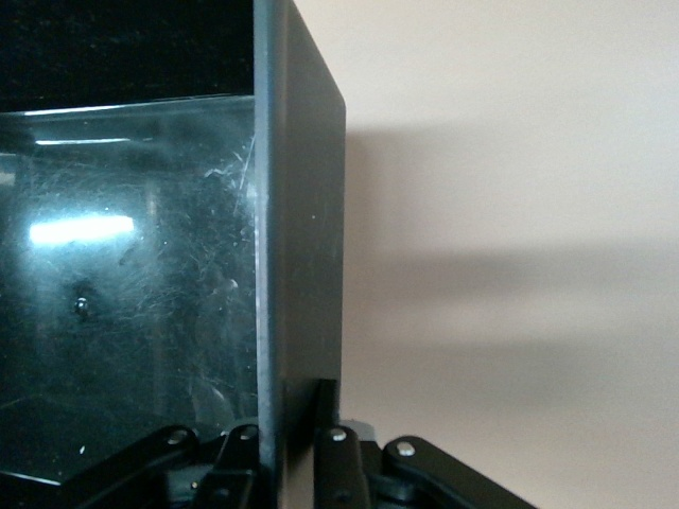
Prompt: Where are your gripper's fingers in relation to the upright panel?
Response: They are at the bottom of the view, on either side of the panel's lower part.

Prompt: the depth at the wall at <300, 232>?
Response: 5 inches

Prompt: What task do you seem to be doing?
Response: I seem to be gripping, or getting ready to grip, the edge of a dark, box-like object.

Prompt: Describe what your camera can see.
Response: A dark, box-like object with a scratched, shiny surface fills the left side, and its grey side panel stands upright near the middle. Black gripper fingers with metal screws reach in from the bottom edge. On the right is a plain, pale surface with soft shadows across it.

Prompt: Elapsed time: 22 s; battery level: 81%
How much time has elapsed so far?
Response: 22 seconds have elapsed.

